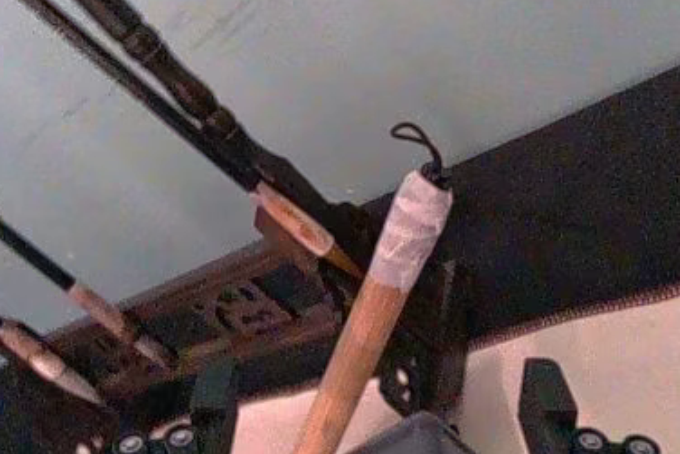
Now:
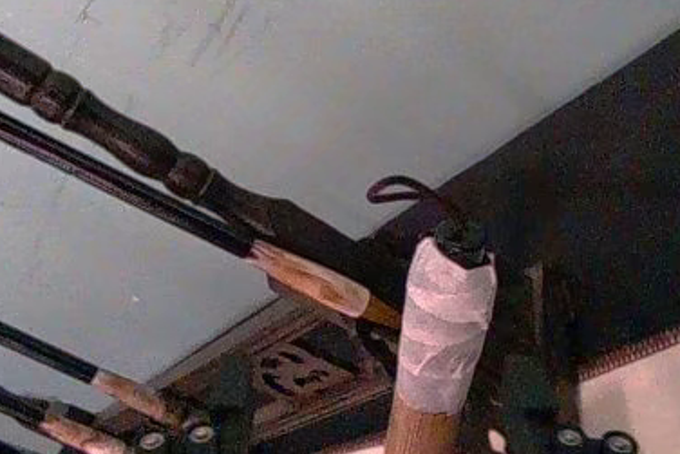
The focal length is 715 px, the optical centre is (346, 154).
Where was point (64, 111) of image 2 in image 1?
[146, 53]
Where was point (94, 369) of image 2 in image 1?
[73, 280]
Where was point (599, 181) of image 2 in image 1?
[509, 209]
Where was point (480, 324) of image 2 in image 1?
[436, 229]
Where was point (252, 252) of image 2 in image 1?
[257, 188]
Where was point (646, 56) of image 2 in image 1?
[562, 122]
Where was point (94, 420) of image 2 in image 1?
[39, 339]
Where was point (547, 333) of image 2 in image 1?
[450, 310]
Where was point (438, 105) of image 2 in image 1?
[391, 129]
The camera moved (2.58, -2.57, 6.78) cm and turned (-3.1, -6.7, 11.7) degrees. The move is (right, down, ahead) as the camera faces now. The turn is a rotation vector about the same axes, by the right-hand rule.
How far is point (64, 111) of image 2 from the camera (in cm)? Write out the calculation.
Same point in image 1: (146, 53)
Lens distortion: small
Corrected for the turn = (146, 53) rotated by (3.1, 6.7, -11.7) degrees = (212, 50)
Parallax in x = 212 - 64 = 148 px
Pixels from centre = 212 - 346 = -134 px
Depth = (focal length · move right - pixels from centre · move ahead) / parallax = (715 · 2.58 - (-134) · 6.78) / 148 = (1844.7 - (-908.52)) / 148 = 2753.22 / 148 = 18.6 cm
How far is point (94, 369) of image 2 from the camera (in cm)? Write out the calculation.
Same point in image 1: (73, 280)
Lens distortion: small
Corrected for the turn = (73, 280) rotated by (3.1, 6.7, -11.7) degrees = (192, 279)
Parallax in x = 192 - 94 = 98 px
Pixels from centre = 192 - 346 = -154 px
Depth = (focal length · move right - pixels from centre · move ahead) / parallax = (715 · 2.58 - (-154) · 6.78) / 98 = (1844.7 - (-1044.12)) / 98 = 2888.82 / 98 = 29.5 cm
